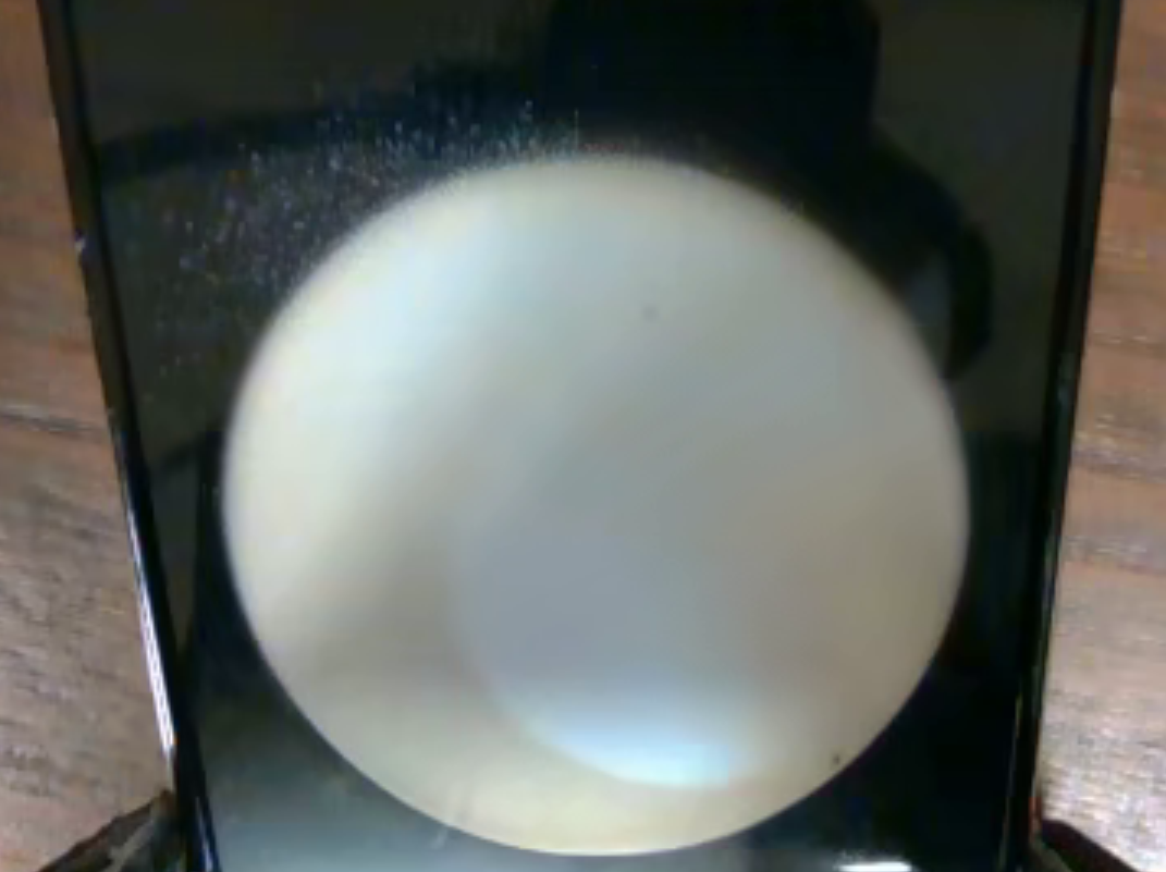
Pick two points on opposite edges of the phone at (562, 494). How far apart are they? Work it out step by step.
Actual size ~ 7.8 cm
Edges: (125, 494), (1063, 494)
Apparent size = 1063 - 125 = 938 px
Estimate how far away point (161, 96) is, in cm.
7.9
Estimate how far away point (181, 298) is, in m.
0.082
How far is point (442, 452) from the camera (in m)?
0.082
